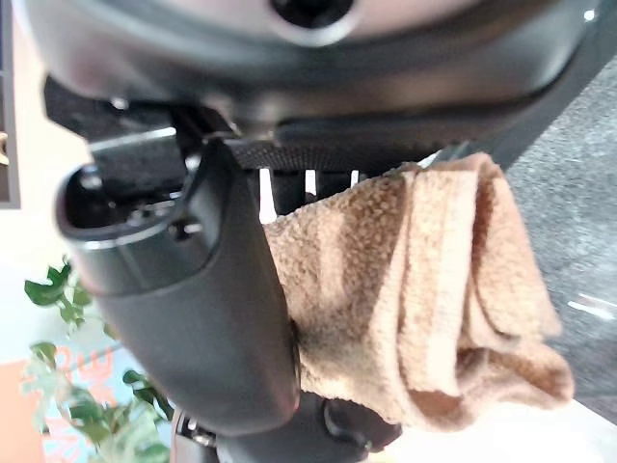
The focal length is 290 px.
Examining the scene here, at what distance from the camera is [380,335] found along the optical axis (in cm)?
9.5

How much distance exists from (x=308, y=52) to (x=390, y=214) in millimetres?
61

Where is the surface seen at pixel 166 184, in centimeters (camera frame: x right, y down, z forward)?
(-2.9, -1.2, 6.1)

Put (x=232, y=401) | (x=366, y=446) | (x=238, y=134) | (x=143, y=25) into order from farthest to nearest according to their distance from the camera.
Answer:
(x=366, y=446), (x=232, y=401), (x=238, y=134), (x=143, y=25)

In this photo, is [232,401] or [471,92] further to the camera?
[232,401]

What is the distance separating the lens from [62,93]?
0.186 ft

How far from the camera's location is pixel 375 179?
0.101 meters

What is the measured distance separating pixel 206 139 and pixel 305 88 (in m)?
0.025

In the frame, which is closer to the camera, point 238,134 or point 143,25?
point 143,25

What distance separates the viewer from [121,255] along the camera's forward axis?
0.183 feet

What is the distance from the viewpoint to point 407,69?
0.047 metres

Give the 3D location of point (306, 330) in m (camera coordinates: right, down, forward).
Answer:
(0.000, 0.034, 0.111)

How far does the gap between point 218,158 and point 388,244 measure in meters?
0.060

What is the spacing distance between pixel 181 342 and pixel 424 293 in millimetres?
71

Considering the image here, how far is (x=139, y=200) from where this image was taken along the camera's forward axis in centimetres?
6.3

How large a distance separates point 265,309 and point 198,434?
0.148m

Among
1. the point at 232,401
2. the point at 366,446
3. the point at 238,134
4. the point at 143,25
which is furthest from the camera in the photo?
the point at 366,446

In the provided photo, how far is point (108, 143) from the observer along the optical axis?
56mm

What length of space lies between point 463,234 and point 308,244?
0.052 meters

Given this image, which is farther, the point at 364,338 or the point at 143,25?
the point at 364,338

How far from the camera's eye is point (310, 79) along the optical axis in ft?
0.157

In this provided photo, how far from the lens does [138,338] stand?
0.234 feet

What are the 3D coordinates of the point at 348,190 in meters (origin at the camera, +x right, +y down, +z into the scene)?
(0.015, -0.018, 0.104)
